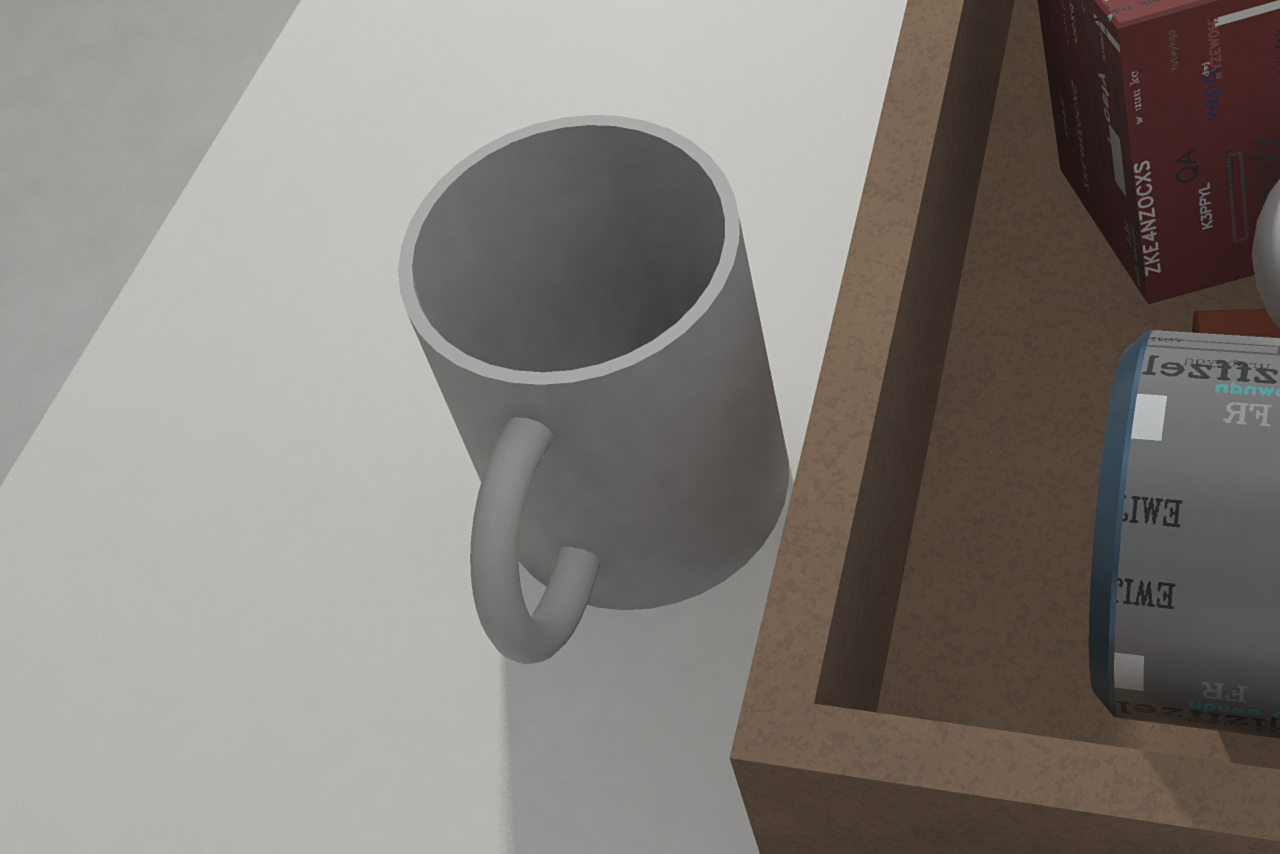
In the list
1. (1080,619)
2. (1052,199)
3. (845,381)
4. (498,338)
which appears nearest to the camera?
(845,381)

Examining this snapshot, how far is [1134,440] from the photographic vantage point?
34.3 centimetres

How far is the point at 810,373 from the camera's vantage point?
0.492 meters

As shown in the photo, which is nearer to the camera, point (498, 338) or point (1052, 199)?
point (498, 338)

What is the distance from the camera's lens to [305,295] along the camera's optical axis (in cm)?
53.7

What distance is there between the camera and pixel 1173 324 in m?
0.478

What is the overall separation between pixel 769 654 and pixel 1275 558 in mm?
92

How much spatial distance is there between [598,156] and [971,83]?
10.3 cm

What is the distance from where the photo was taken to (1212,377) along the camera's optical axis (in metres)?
0.348

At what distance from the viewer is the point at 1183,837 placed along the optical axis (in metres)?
0.335

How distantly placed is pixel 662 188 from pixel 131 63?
1.414 meters

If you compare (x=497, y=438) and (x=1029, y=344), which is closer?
(x=497, y=438)

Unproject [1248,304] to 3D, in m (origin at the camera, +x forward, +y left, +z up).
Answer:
(0.477, -0.148, 0.030)

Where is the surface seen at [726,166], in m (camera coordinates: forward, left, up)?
(0.537, -0.024, 0.071)

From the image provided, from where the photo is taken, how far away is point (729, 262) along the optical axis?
15.68 inches

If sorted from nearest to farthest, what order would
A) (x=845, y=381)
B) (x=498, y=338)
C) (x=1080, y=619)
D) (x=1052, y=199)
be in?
(x=845, y=381), (x=1080, y=619), (x=498, y=338), (x=1052, y=199)

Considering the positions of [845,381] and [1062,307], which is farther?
[1062,307]

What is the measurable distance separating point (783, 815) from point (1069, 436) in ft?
0.460

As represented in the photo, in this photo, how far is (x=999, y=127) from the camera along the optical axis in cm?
52.4

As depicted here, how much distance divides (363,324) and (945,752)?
0.237m

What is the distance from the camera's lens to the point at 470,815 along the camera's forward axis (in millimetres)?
439

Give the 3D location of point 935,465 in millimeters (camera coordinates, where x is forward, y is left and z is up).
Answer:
(467, -70, -9)

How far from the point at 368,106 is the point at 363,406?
10.9 centimetres
